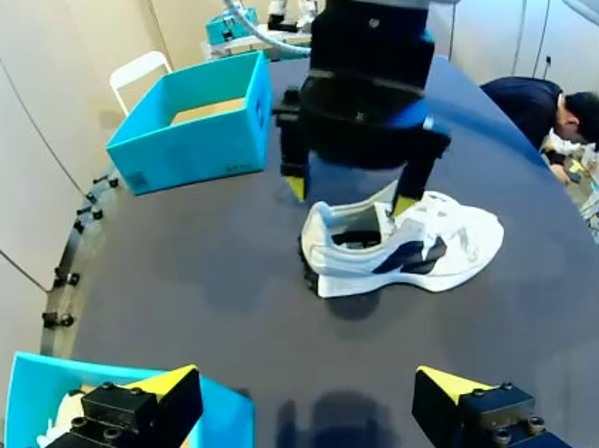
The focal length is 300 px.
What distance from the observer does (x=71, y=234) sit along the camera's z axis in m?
1.788

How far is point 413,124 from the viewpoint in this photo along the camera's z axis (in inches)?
5.26

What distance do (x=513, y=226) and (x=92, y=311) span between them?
744 mm

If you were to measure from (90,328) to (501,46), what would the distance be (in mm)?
2735

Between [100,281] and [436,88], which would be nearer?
[100,281]

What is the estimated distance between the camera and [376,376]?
12.22 inches

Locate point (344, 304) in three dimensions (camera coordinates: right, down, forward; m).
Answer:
(0.058, 0.104, 0.378)

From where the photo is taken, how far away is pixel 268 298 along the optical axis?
0.398m

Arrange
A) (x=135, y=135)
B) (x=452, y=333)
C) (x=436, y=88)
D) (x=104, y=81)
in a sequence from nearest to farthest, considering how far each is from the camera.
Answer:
1. (x=452, y=333)
2. (x=135, y=135)
3. (x=436, y=88)
4. (x=104, y=81)

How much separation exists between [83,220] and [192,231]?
199.4 centimetres

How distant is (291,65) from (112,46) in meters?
2.105

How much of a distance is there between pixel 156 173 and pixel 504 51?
2.484 m

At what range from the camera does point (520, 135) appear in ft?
1.925

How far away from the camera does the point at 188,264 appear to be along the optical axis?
17.94 inches

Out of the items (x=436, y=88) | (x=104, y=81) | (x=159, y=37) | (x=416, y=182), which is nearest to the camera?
(x=416, y=182)

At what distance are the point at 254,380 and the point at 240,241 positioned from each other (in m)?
0.219

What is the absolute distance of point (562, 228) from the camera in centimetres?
39.9

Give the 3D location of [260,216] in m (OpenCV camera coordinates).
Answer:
(-0.065, -0.013, 0.499)

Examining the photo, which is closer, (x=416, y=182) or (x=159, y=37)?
(x=416, y=182)

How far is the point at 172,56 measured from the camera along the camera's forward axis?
236.2 cm

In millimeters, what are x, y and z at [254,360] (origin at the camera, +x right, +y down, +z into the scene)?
(-57, 169, 343)

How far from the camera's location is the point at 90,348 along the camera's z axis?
375 millimetres

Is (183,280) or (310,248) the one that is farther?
(183,280)
